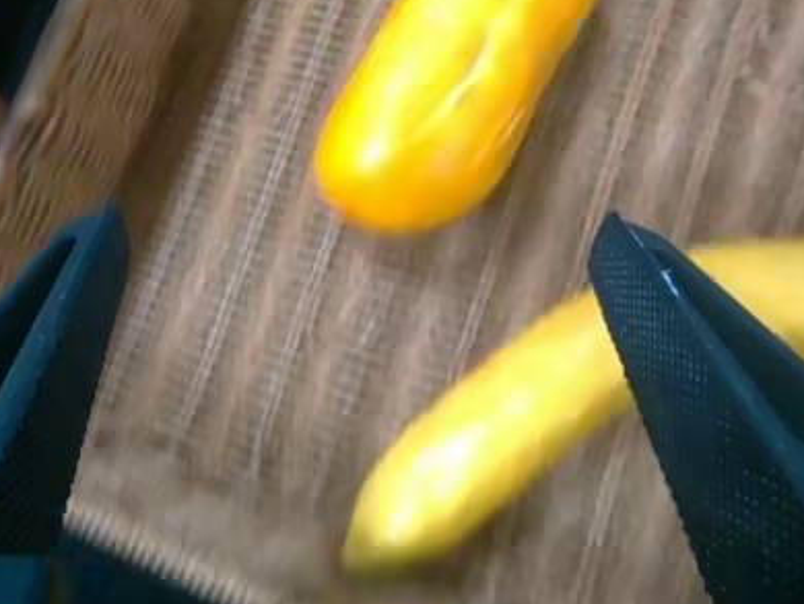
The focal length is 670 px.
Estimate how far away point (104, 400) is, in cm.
25.6
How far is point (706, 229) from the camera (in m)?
0.229
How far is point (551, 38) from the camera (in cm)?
21.1
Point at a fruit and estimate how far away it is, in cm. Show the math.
Location: (429, 116)
Edges: (379, 27), (534, 108)
Size in the image = √((534 − 379)² + (108 − 27)²) = 175 px
Actual size ≈ 5.7 cm
Depth = focal length × actual size / size in the image = 670 × 5.7 / 175 = 21.8 cm
